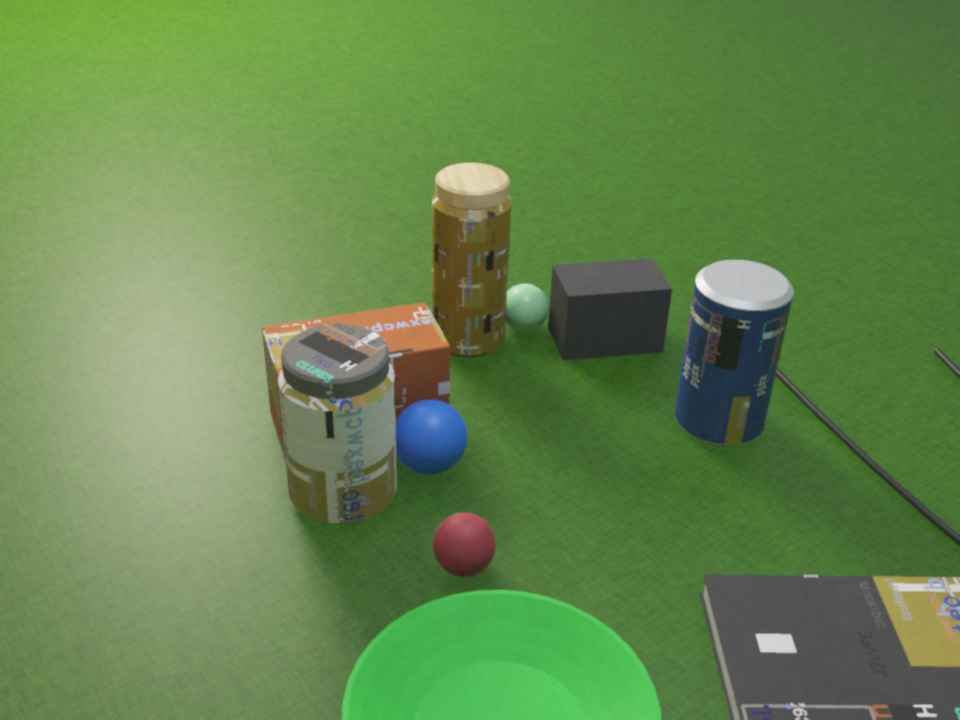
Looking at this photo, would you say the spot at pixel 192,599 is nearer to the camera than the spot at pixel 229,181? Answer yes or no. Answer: Yes
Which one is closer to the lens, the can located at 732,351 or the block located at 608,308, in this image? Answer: The can is closest.
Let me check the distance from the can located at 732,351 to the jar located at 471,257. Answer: approx 8.2 inches
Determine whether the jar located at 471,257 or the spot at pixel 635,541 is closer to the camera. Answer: The nearer one is the spot at pixel 635,541.
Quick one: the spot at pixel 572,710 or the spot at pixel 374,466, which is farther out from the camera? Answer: I think the spot at pixel 374,466.
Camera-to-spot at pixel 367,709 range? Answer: I'd say 22.0 inches.
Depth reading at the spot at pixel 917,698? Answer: That's 22.6 inches.
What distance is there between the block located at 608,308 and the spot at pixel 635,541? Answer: Estimated: 8.6 inches.
